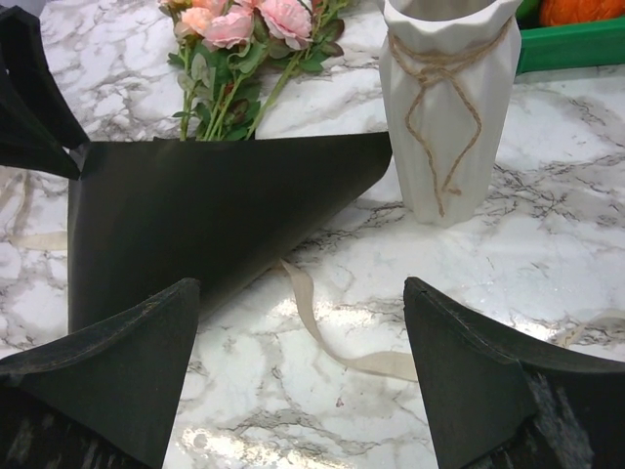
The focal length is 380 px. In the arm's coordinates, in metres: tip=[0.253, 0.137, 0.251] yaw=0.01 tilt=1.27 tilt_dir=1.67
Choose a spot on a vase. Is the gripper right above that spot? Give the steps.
Vase: at (450, 51)
Going straight down, the gripper lands at: (382, 348)
Offset right in the picture ≈ 0.072 m
Offset up in the picture ≈ 0.112 m
Picture right, in the arm's axes = (cos(yaw), sin(yaw)) = (cos(0.01), sin(0.01)) = (1.000, 0.010)
Picture up, in the arm's axes = (-sin(yaw), cos(yaw)) = (-0.010, 1.000)
Move = offset right * picture right + offset up * picture up = 0.072 * (1.000, 0.010) + 0.112 * (-0.010, 1.000) = (0.071, 0.113) m
Target = tip + move = (0.253, 0.137) + (0.071, 0.113) = (0.324, 0.250) m
Length of the move = sqrt(0.071^2 + 0.113^2) = 0.133 m
Lined up (within 0.02 m)? 0.133 >= 0.02, so no
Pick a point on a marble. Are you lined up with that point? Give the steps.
Marble: at (537, 261)
Going straight down, the gripper lands at: (382, 348)
Offset right in the picture ≈ 0.147 m
Offset up in the picture ≈ 0.071 m
Picture right, in the arm's axes = (cos(yaw), sin(yaw)) = (cos(0.01), sin(0.01)) = (1.000, 0.010)
Picture up, in the arm's axes = (-sin(yaw), cos(yaw)) = (-0.010, 1.000)
Move = offset right * picture right + offset up * picture up = 0.147 * (1.000, 0.010) + 0.071 * (-0.010, 1.000) = (0.146, 0.072) m
Target = tip + move = (0.253, 0.137) + (0.146, 0.072) = (0.399, 0.209) m
Length of the move = sqrt(0.146^2 + 0.072^2) = 0.163 m
Lined up (within 0.02 m)? 0.163 >= 0.02, so no
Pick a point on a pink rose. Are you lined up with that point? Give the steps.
Pink rose: at (287, 19)
Going straight down, the gripper lands at: (382, 348)
Offset right in the picture ≈ -0.072 m
Offset up in the picture ≈ 0.369 m
Picture right, in the arm's axes = (cos(yaw), sin(yaw)) = (cos(0.01), sin(0.01)) = (1.000, 0.010)
Picture up, in the arm's axes = (-sin(yaw), cos(yaw)) = (-0.010, 1.000)
Move = offset right * picture right + offset up * picture up = -0.072 * (1.000, 0.010) + 0.369 * (-0.010, 1.000) = (-0.076, 0.368) m
Target = tip + move = (0.253, 0.137) + (-0.076, 0.368) = (0.177, 0.505) m
Length of the move = sqrt((-0.076)^2 + 0.368^2) = 0.376 m
Lined up (within 0.02 m)? 0.376 >= 0.02, so no
